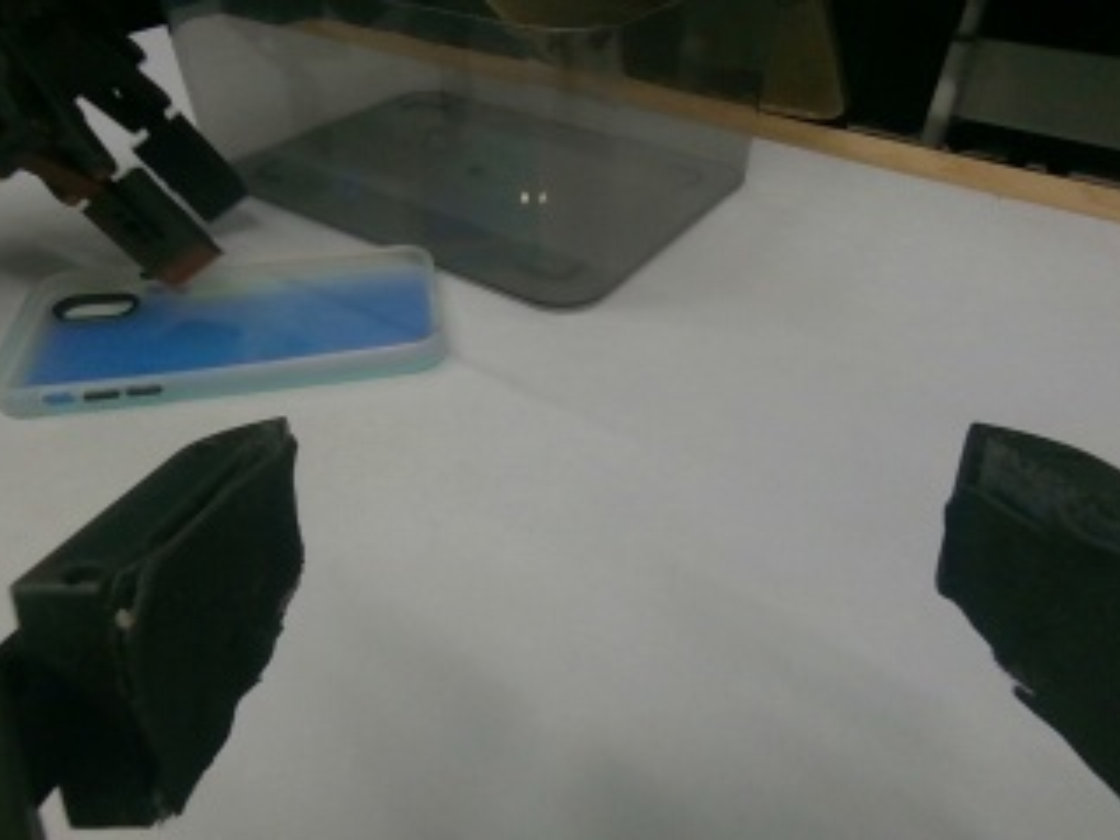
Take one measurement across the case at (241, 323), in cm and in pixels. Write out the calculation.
Real size ≈ 15.3 cm
Edge pixels: (0, 349), (435, 303)
Size in the image = √((435 − 0)² + (349 − 303)²) = 437 px
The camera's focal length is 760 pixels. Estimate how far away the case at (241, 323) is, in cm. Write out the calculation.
Depth = focal length × real size ÷ size in the image = 760 × 15.3 ÷ 437 = 26.6 cm
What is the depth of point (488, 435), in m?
0.23
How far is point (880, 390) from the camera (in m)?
0.25
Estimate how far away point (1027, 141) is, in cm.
148.1
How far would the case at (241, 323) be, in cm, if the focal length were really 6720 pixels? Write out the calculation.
Depth = focal length × real size ÷ size in the image = 6720 × 15.3 ÷ 437 = 235.3 cm
